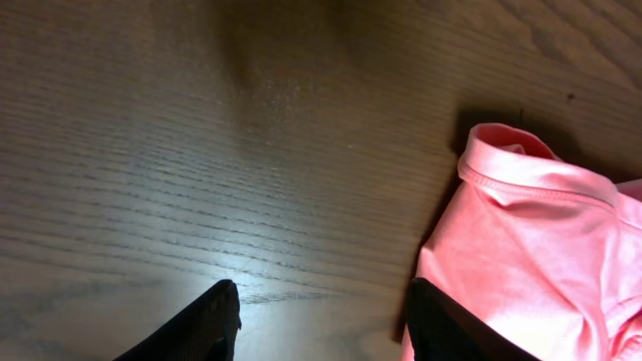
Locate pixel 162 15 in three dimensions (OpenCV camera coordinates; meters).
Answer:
(-0.074, -0.076, 0.147)

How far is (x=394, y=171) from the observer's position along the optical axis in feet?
0.65

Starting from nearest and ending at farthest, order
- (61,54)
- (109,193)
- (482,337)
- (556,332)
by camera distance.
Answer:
1. (482,337)
2. (61,54)
3. (109,193)
4. (556,332)

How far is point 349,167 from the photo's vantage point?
191 millimetres

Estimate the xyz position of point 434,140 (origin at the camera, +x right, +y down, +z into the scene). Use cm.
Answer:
(6.8, -2.5, 19.9)

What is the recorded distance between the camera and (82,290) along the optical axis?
0.18 metres

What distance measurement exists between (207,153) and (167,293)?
0.09 meters

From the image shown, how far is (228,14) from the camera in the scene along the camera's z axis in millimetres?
153

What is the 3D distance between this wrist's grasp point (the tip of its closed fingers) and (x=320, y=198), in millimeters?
100

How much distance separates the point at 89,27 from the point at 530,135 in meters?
0.24

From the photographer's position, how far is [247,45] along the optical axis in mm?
159

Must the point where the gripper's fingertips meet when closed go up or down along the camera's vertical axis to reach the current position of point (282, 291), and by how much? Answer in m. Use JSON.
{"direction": "down", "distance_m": 0.036}

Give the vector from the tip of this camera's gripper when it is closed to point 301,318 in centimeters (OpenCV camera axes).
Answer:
(-1.4, 5.7, 11.9)

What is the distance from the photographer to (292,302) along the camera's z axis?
0.687ft

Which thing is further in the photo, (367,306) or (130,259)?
(367,306)

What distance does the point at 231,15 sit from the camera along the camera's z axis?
154 mm

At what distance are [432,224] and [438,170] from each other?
0.121ft

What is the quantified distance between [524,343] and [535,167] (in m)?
0.13

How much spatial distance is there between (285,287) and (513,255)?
0.15m

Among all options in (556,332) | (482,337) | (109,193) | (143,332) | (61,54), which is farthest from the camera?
(556,332)

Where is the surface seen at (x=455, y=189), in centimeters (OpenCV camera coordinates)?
(8.7, 0.5, 21.3)

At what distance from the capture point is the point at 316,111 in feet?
0.58

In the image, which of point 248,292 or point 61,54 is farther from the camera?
point 248,292

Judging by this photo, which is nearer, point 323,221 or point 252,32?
point 252,32

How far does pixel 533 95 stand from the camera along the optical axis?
0.20m

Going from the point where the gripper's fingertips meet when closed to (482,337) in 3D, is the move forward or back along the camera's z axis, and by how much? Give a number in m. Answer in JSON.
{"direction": "back", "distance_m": 0.035}

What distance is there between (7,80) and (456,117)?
8.91 inches
